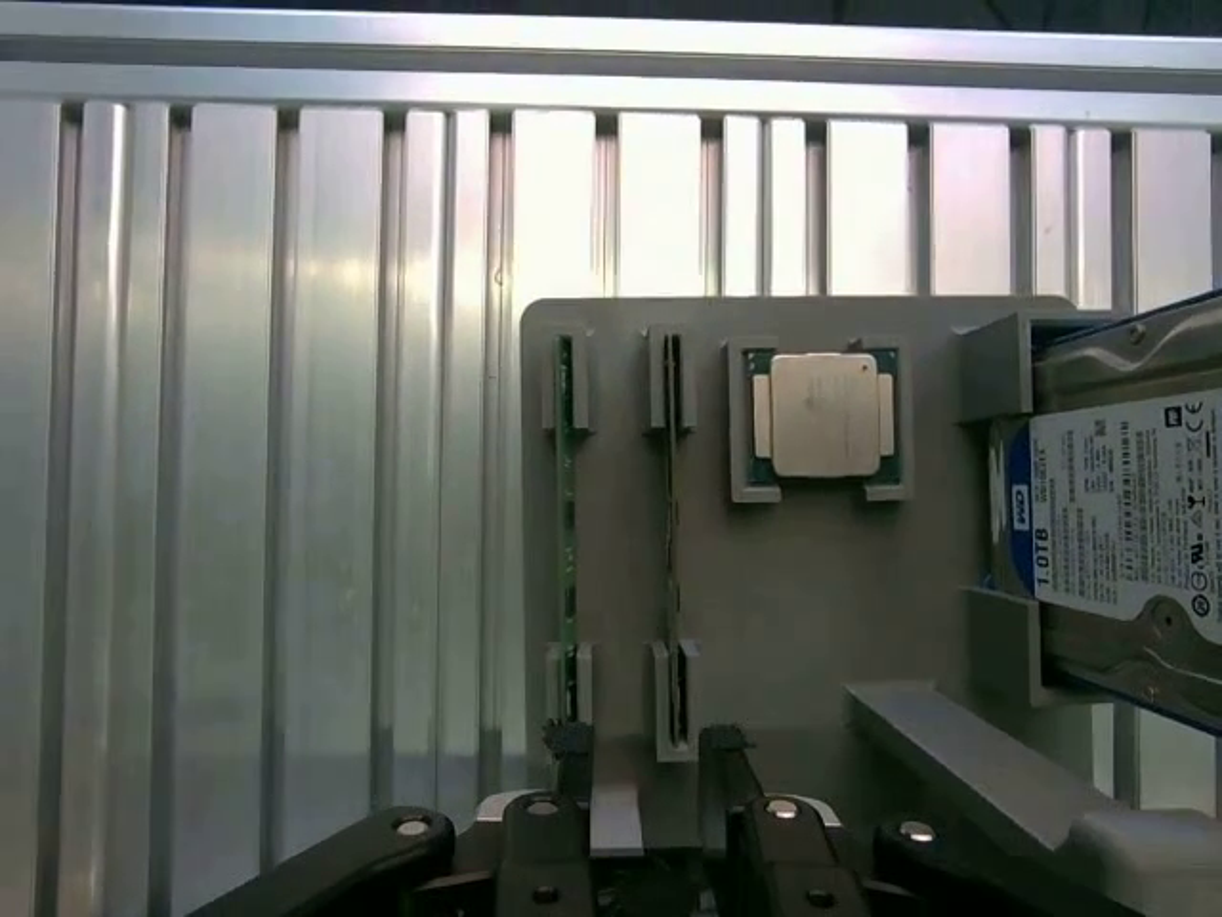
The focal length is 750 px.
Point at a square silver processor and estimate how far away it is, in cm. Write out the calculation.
Position in the image: (823, 411)
Edge pixels: (823, 354), (823, 476)
Size in the image = 476 - 354 = 122 px
Physical size ≈ 4.2 cm
Depth = focal length · physical size / size in the image = 750 · 4.2 / 122 = 25.8 cm
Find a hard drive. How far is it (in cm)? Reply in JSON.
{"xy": [1117, 533], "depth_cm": 20.4}
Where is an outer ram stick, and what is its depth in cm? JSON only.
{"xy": [566, 553], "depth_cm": 25.1}
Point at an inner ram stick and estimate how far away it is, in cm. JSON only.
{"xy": [669, 533], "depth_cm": 26.7}
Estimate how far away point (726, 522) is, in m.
0.271
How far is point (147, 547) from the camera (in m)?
0.271
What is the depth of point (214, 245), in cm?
27.5
